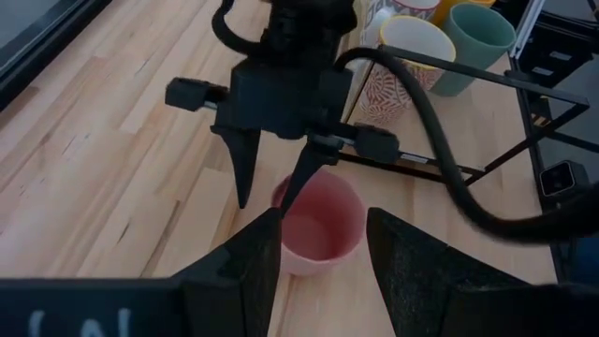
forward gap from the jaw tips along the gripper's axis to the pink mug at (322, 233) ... 195 millimeters.
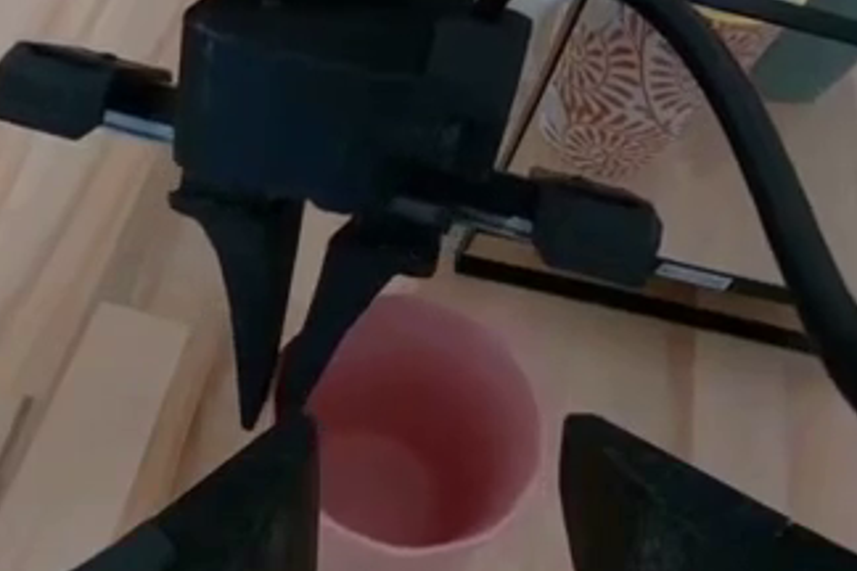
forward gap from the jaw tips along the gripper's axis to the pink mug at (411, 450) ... 200 millimeters.
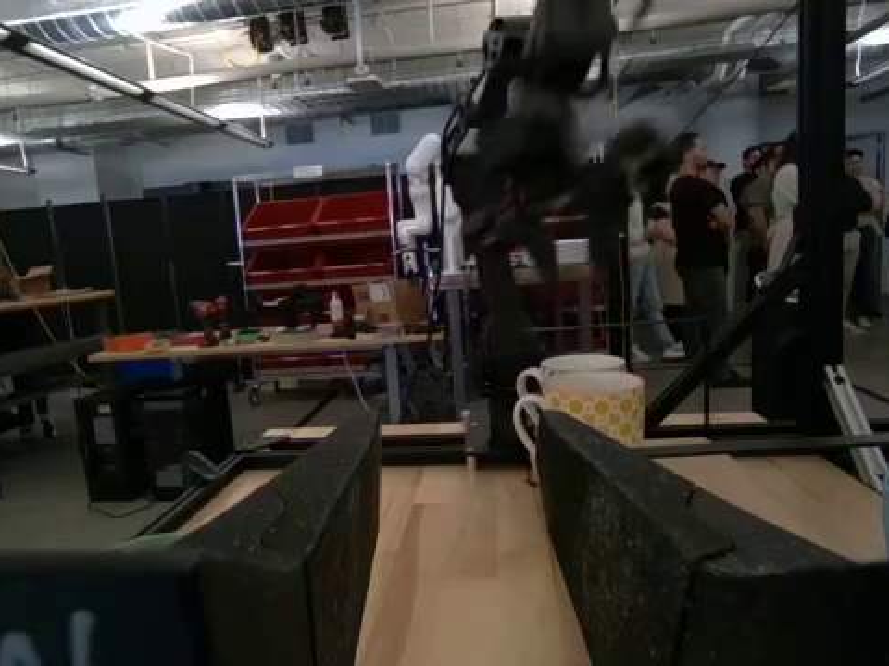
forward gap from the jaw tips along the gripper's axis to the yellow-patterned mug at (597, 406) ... 365 millimeters.
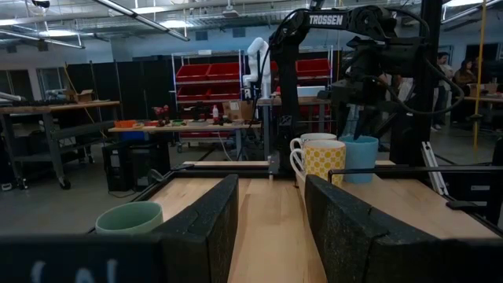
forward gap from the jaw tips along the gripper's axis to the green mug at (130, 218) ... 234 millimeters.
